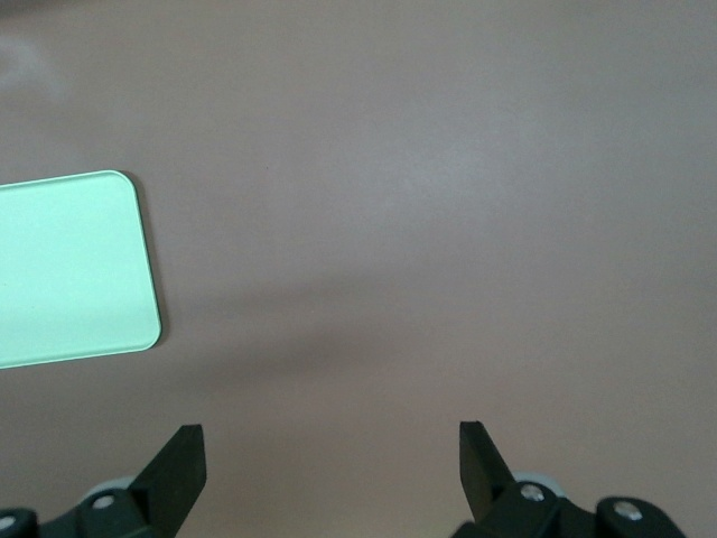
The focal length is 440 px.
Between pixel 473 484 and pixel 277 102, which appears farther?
pixel 277 102

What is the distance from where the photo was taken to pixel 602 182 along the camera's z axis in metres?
0.606

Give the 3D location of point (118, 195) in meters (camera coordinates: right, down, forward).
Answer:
(-0.351, -0.109, 0.621)

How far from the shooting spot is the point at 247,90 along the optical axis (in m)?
0.604

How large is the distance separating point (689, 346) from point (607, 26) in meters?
0.469

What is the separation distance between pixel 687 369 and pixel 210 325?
708 mm

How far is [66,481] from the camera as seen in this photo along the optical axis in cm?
67.7

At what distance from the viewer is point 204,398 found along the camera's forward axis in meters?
0.656

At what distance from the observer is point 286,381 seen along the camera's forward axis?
650mm

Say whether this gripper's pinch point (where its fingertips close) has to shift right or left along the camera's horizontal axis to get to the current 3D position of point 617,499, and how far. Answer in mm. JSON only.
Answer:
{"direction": "right", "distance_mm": 70}

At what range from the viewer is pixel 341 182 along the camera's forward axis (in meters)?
0.615

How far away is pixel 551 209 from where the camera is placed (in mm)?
612

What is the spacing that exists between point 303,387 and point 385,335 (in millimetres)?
147

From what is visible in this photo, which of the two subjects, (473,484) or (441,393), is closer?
(473,484)

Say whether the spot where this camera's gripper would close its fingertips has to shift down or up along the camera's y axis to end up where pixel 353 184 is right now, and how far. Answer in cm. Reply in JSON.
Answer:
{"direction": "up", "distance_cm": 18.2}

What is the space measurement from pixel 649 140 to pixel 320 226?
1.556 ft

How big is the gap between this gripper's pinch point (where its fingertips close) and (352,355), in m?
0.484

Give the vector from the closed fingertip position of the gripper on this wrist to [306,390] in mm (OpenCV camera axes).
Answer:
(-72, 120, 487)

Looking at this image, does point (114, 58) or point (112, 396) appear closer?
point (114, 58)

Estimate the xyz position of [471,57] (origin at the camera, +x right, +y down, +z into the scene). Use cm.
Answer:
(15.1, -29.3, 59.2)

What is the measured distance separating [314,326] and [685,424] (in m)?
0.572

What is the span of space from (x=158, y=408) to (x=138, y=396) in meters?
0.036

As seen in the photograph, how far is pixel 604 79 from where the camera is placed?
1.937 ft

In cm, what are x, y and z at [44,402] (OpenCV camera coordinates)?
(-49.0, 20.4, 66.4)

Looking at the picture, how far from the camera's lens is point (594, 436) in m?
0.647
